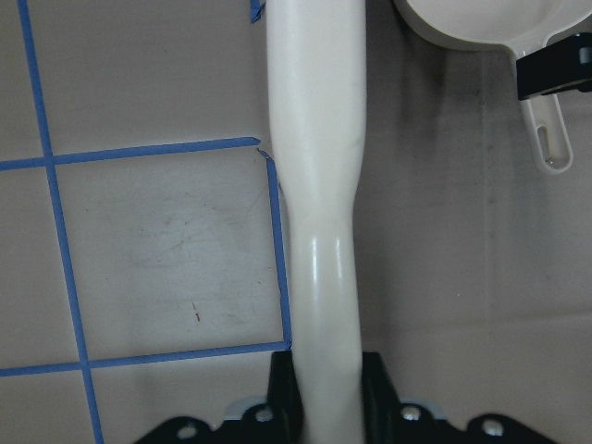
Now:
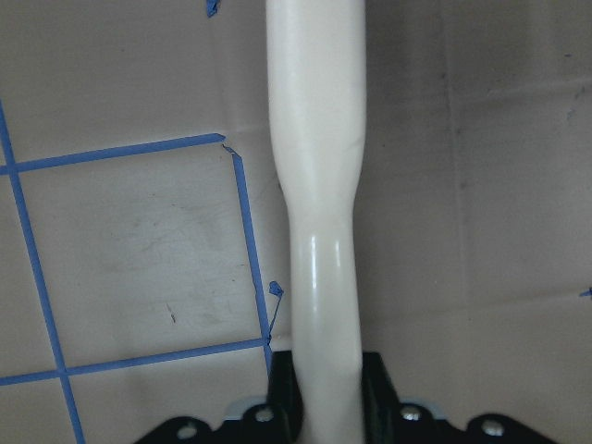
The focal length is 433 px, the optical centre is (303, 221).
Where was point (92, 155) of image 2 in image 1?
[128, 152]
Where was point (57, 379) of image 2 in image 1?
[79, 371]
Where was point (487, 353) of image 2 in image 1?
[506, 368]
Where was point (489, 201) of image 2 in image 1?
[516, 217]
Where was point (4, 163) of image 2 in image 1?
[41, 155]
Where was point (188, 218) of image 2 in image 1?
[218, 219]
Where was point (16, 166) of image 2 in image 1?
[53, 159]
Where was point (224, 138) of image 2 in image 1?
[259, 142]
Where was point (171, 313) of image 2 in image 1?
[196, 311]
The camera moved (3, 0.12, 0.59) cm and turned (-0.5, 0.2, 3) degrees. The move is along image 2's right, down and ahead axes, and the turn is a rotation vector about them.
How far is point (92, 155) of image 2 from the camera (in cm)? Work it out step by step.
Same point in image 1: (128, 152)
Lens distortion: small
Corrected for the turn = (128, 152) rotated by (0.5, -0.2, -3) degrees = (123, 157)
Shift in x = 123 − 92 = 31 px
Pixels from centre = 123 − 303 = -180 px
Depth = (focal length × move right − pixels from centre × move ahead) ÷ shift = (433 × 3 − (-180) × 0.59) ÷ 31 = (1299 − (-106.2)) ÷ 31 = 1405.2 ÷ 31 = 45.3 cm
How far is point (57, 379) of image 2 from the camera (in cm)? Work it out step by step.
Same point in image 1: (79, 371)
Lens distortion: small
Corrected for the turn = (79, 371) rotated by (0.5, -0.2, -3) degrees = (86, 379)
Shift in x = 86 − 57 = 29 px
Pixels from centre = 86 − 303 = -217 px
Depth = (focal length × move right − pixels from centre × move ahead) ÷ shift = (433 × 3 − (-217) × 0.59) ÷ 29 = (1299 − (-128.03)) ÷ 29 = 1427.03 ÷ 29 = 49.2 cm
